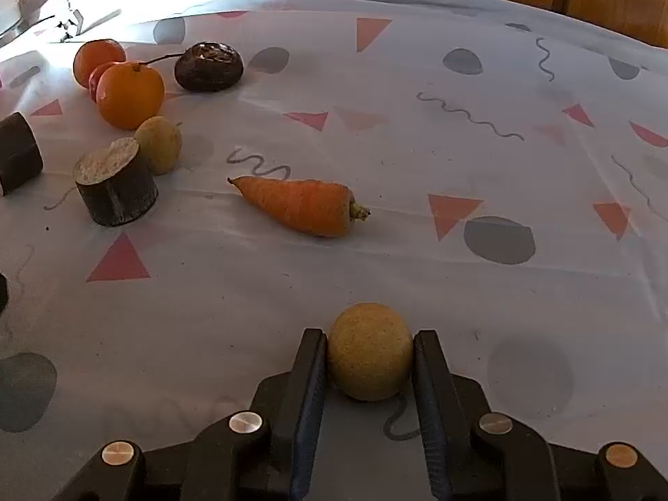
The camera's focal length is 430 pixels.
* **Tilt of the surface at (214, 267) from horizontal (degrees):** 0
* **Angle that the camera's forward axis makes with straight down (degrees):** 43
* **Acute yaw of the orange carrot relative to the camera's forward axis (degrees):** 66
